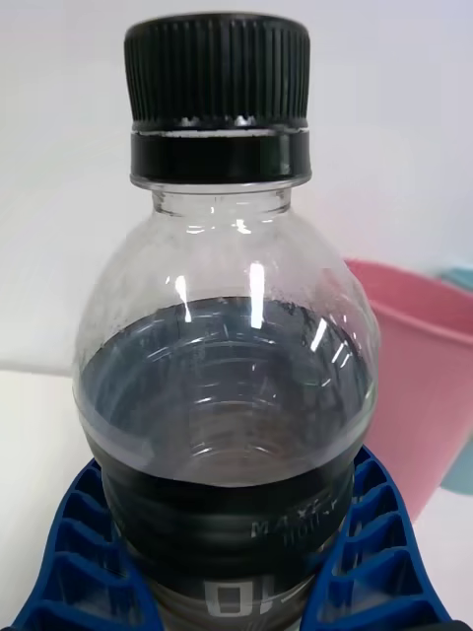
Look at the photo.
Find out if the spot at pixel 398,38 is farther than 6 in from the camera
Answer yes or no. Yes
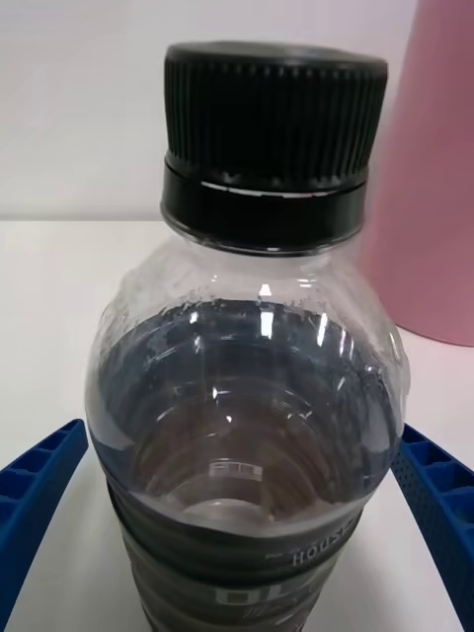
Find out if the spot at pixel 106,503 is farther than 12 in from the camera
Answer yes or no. No
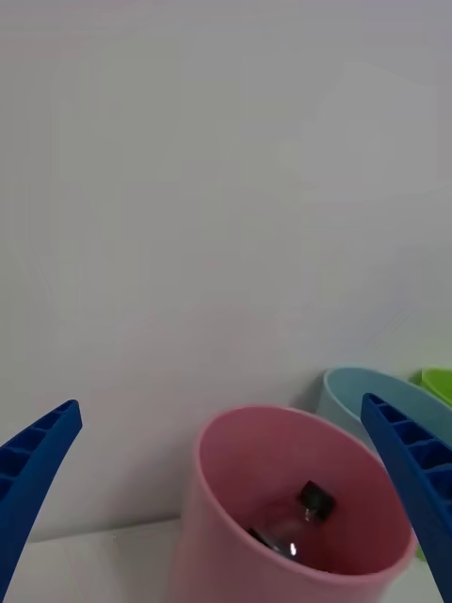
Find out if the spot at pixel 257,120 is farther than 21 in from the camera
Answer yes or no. No
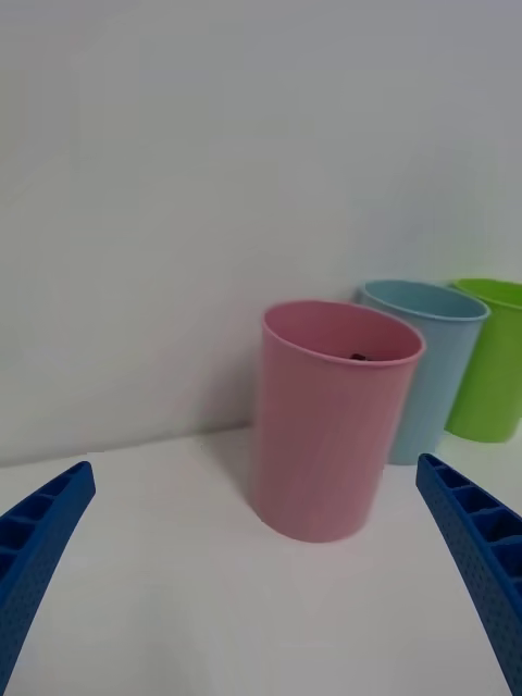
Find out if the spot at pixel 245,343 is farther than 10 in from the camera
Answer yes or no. Yes
